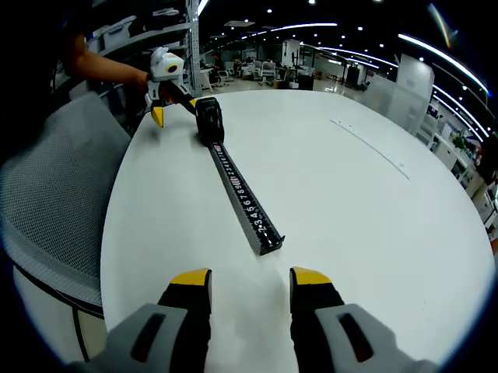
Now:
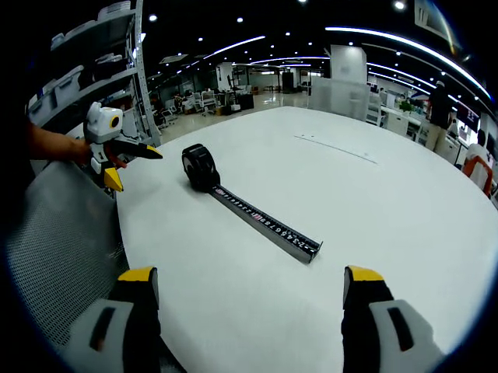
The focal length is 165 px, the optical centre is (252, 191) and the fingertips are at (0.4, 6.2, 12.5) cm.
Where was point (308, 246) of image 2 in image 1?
[267, 235]
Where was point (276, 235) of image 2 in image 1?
[241, 208]
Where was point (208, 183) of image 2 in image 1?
[208, 137]
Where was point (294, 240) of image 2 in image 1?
[257, 221]
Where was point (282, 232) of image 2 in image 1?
[249, 207]
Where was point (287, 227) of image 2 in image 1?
[258, 203]
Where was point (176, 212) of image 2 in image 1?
[171, 155]
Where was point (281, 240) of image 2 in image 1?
[243, 215]
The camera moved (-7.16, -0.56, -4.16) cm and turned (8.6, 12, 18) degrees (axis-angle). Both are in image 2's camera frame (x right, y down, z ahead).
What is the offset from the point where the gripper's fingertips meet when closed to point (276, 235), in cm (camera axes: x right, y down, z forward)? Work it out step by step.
Same point in image 1: (241, 208)
Lens distortion: small
With the camera's turn undone = (241, 208) rotated by (-8.6, -12, -18) degrees = (215, 243)
Shift in x = 215 - 276 = -61 px
Pixels from centre = 215 - 252 = -37 px
Depth = (focal length * move right - pixels from centre * move ahead) / shift = (165 * (-7.16) - (-37) * (-4.16)) / (-61) = (-1181.4 - 153.92) / (-61) = -1335.32 / (-61) = 21.9 cm
Right of the camera: about 3.3 cm
Down from the camera: about 6.0 cm
Offset = (right, down, depth) - fingertips = (3.3, 6.0, 21.9) - (0.4, 6.2, 12.5) = (2.9, -0.2, 9.4) cm
Would the fingertips close on that exact spot? no
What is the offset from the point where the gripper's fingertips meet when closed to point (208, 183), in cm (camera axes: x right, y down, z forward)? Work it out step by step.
Same point in image 1: (208, 137)
Lens distortion: small
With the camera's turn undone = (208, 137) rotated by (-8.6, -12, -18) degrees = (159, 182)
Shift in x = 159 - 208 = -49 px
Pixels from centre = 159 - 252 = -93 px
Depth = (focal length * move right - pixels from centre * move ahead) / shift = (165 * (-7.16) - (-93) * (-4.16)) / (-49) = (-1181.4 - 386.88) / (-49) = -1568.28 / (-49) = 32.0 cm
Right of the camera: about -8.9 cm
Down from the camera: about -1.6 cm
Offset = (right, down, depth) - fingertips = (-8.9, -1.6, 32.0) - (0.4, 6.2, 12.5) = (-9.3, -7.8, 19.5) cm
Would the fingertips close on that exact spot? no
